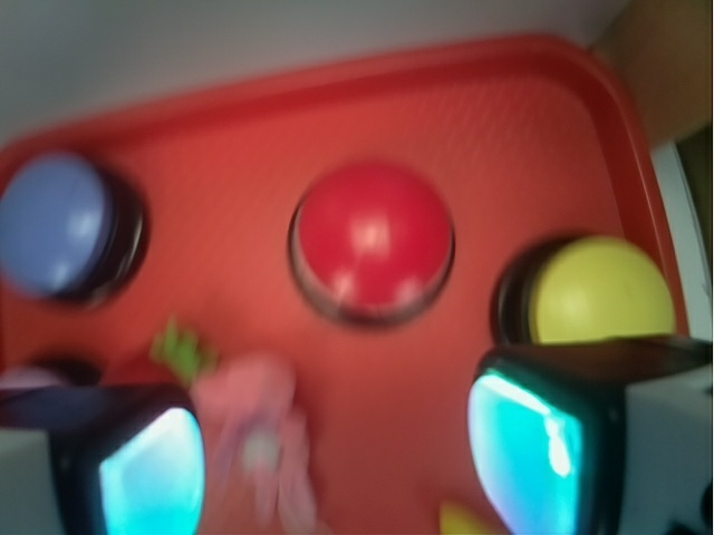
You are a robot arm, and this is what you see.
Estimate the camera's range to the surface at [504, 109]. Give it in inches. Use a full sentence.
The surface at [504, 109] appears at a camera distance of 8.1 in.
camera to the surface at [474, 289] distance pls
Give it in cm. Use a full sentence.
In this image, the depth of the surface at [474, 289] is roughly 19.7 cm.
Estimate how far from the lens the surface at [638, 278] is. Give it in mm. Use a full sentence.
The camera sees the surface at [638, 278] at a depth of 158 mm.
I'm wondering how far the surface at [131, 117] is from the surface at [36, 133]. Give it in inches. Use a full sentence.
The estimated distance from the surface at [131, 117] to the surface at [36, 133] is 2.8 in.
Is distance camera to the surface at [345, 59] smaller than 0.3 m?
yes
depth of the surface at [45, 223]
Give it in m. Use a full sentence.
From where the picture was taken, the surface at [45, 223] is about 0.178 m away.
